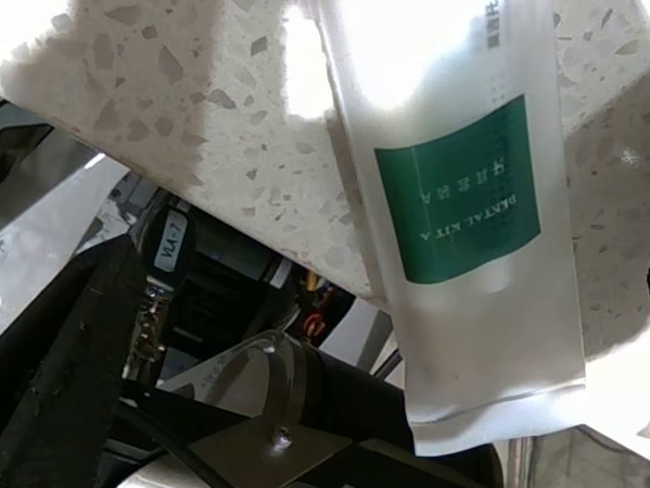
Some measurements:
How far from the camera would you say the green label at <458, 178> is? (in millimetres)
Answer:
118 millimetres
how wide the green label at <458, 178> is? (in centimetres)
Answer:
2.6 centimetres
